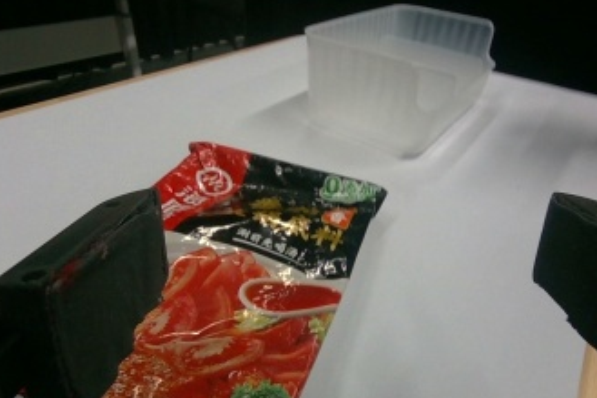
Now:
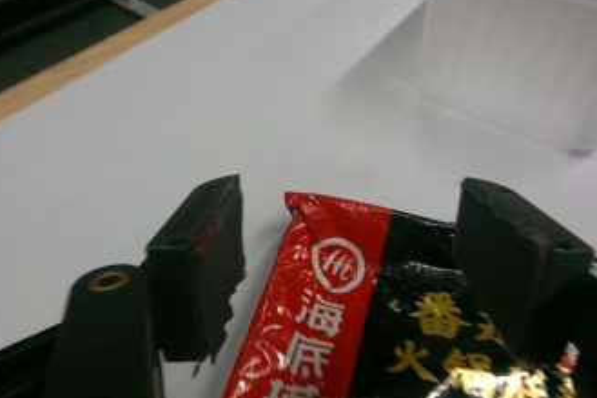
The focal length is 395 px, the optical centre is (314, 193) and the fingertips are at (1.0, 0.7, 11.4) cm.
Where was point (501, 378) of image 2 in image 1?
[285, 221]
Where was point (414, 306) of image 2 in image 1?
[254, 201]
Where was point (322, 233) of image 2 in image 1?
[207, 164]
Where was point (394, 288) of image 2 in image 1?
[246, 195]
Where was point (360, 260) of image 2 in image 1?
[229, 182]
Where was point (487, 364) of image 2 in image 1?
[278, 214]
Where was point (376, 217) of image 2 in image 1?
[242, 157]
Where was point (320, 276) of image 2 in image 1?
[199, 184]
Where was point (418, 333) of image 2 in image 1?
[248, 207]
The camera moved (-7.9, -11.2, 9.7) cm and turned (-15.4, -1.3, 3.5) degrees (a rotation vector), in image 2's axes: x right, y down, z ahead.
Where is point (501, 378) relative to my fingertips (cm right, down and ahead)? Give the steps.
Same point in image 1: (285, 221)
Lens distortion: small
Without the rotation = (285, 221) rotated by (15.4, 1.3, -3.5) degrees = (292, 115)
Parallax in y = 115 - 378 = -263 px
Pixels from centre = 115 - 193 = -78 px
Depth = (focal length × move down - pixels from centre × move ahead) / parallax = (395 × (-11.2) - (-78) × 9.7) / (-263) = (-4424 - (-756.6)) / (-263) = -3667.4 / (-263) = 13.9 cm
Right of the camera = (x - centre x) × depth / focal length = (501 - 314) × 13.9 / 395 = 6.6 cm
Down from the camera = (y - centre y) × depth / focal length = (378 - 193) × 13.9 / 395 = 6.5 cm
Offset = (right, down, depth) - fingertips = (6.6, 6.5, 13.9) - (1.0, 0.7, 11.4) = (5.6, 5.8, 2.5) cm
Between the fingers? no
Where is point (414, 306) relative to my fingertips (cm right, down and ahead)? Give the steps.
Same point in image 1: (254, 201)
Lens distortion: small
Without the rotation = (254, 201) rotated by (15.4, 1.3, -3.5) degrees = (259, 97)
Parallax in y = 97 - 306 = -209 px
Pixels from centre = 97 - 193 = -96 px
Depth = (focal length × move down - pixels from centre × move ahead) / parallax = (395 × (-11.2) - (-96) × 9.7) / (-209) = (-4424 - (-931.2)) / (-209) = -3492.8 / (-209) = 16.7 cm
Right of the camera = (x - centre x) × depth / focal length = (414 - 314) × 16.7 / 395 = 4.2 cm
Down from the camera = (y - centre y) × depth / focal length = (306 - 193) × 16.7 / 395 = 4.8 cm
Offset = (right, down, depth) - fingertips = (4.2, 4.8, 16.7) - (1.0, 0.7, 11.4) = (3.2, 4.1, 5.3) cm
Between the fingers? no
